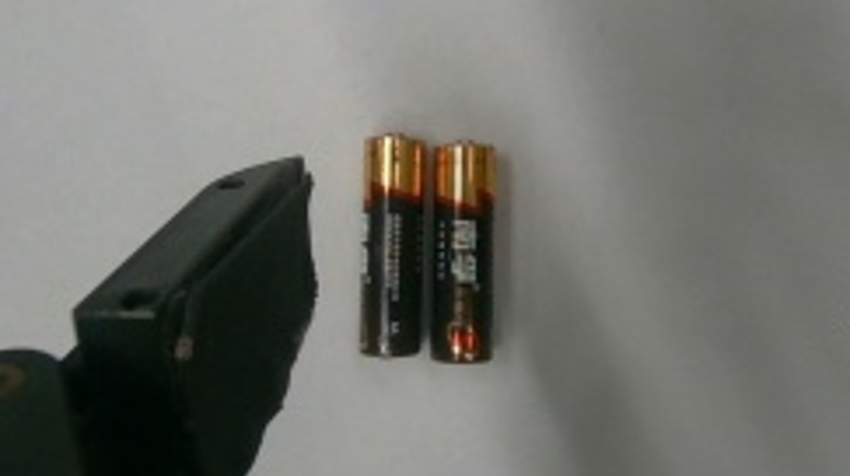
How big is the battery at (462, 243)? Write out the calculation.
Actual size: about 4.9 cm
Endpoints: (460, 362), (465, 142)
Size in the image = sqrt((465 - 460)^2 + (362 - 142)^2) = 220 px
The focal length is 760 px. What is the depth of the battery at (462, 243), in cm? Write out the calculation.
Distance from the camera = focal length * actual size / size in the image = 760 * 4.9 / 220 = 16.9 cm
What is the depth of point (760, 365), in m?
0.187
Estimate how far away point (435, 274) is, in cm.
17.1
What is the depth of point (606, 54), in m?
0.190
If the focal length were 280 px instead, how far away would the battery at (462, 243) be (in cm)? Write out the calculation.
Distance from the camera = focal length * actual size / size in the image = 280 * 4.9 / 220 = 6.2 cm
